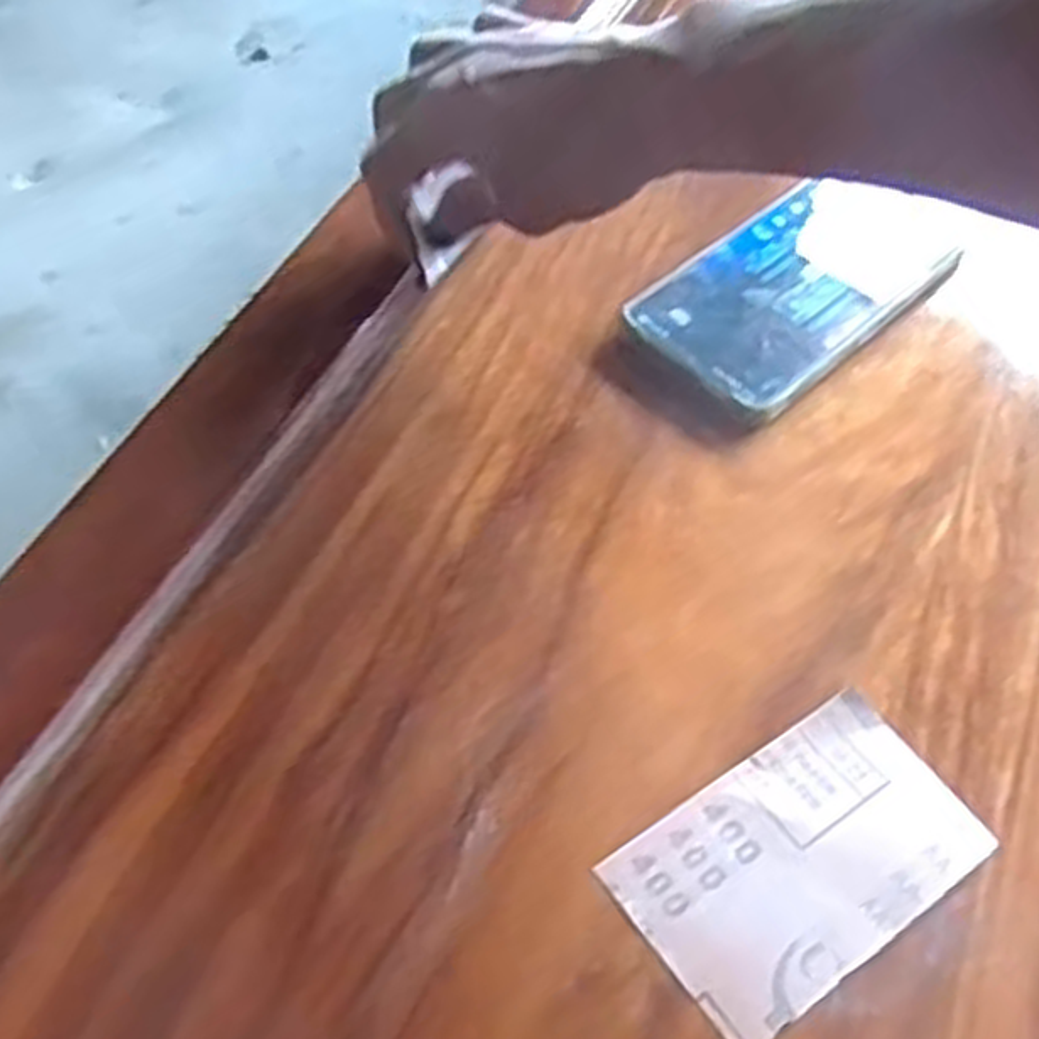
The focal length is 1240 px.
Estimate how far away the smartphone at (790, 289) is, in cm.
54.0
